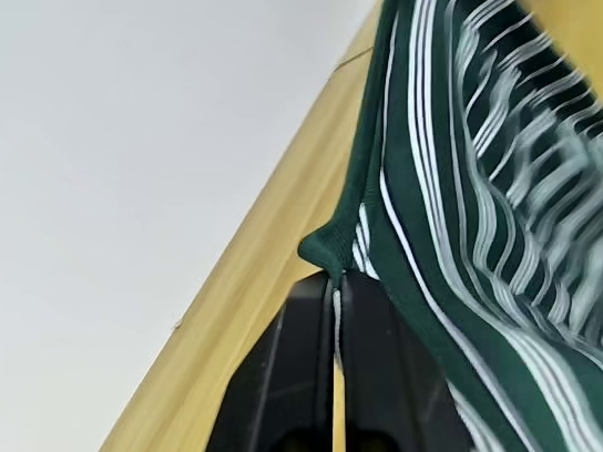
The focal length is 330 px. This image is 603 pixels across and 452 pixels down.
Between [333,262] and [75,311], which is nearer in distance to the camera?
[333,262]

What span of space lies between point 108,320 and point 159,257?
0.483 feet

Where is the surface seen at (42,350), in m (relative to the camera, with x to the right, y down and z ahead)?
(-0.438, 0.213, 0.593)

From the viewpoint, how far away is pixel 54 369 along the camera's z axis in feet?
1.982

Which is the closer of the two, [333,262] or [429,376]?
[429,376]

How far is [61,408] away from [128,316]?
183 millimetres

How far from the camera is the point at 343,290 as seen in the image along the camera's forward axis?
8.1 cm

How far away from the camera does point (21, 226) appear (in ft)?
1.890

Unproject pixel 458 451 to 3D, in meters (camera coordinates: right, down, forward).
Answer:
(0.024, 0.034, 0.047)

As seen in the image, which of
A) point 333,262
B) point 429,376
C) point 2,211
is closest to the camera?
point 429,376

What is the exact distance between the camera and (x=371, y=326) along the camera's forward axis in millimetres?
67

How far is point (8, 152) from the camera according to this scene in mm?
566

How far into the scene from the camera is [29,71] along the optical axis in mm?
580

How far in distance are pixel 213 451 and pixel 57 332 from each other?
70.4 cm

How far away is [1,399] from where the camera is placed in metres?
0.557

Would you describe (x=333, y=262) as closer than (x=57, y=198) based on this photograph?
Yes

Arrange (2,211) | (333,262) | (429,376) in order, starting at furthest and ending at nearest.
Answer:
(2,211), (333,262), (429,376)

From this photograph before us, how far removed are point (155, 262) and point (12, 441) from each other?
368 millimetres

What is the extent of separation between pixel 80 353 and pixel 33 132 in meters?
0.387

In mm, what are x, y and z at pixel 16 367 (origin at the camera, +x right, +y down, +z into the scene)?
(-466, 232, 570)

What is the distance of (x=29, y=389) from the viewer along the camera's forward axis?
581mm

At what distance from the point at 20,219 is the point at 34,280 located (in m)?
0.102

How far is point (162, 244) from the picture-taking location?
0.720 meters
